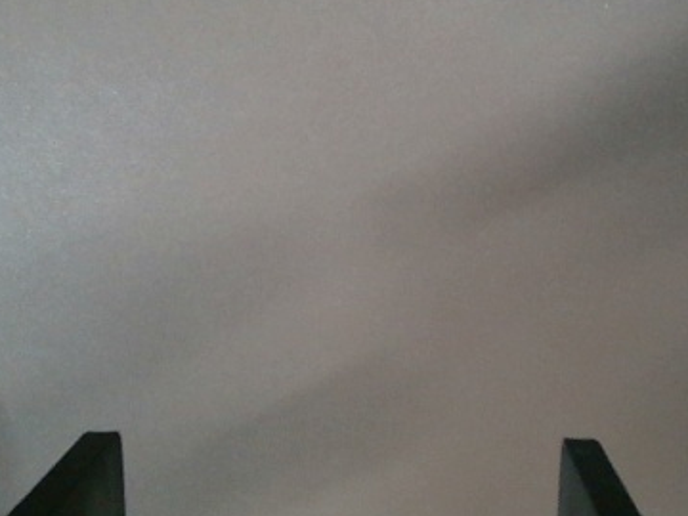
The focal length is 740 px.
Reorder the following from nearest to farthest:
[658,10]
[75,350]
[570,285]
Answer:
1. [658,10]
2. [570,285]
3. [75,350]

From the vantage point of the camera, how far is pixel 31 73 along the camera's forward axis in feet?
0.937

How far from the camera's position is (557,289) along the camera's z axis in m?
0.298

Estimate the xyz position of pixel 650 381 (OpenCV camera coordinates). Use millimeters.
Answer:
(128, 51, 306)

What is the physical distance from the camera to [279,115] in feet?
0.933

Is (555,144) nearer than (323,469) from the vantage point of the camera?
Yes

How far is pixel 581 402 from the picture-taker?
12.23 inches

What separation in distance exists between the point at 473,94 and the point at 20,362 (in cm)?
21.6

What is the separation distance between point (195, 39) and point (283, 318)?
115 mm

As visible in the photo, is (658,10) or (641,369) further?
(641,369)

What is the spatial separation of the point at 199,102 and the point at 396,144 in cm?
7.7

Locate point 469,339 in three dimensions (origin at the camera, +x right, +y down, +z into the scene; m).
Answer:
(0.052, 0.033, 0.306)

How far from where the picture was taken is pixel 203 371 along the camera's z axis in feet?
1.037

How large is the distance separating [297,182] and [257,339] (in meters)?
0.068

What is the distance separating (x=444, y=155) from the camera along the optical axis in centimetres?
28.5

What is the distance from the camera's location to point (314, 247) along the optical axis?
0.979 ft

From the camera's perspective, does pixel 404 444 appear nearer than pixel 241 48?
No

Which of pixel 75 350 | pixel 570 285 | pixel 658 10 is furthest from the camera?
pixel 75 350

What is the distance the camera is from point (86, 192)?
29.7cm

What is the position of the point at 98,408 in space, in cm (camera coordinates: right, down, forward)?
(-10.3, 6.2, 32.4)

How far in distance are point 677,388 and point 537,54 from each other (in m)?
0.152

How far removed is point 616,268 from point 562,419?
0.069m

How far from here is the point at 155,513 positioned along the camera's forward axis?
336 mm
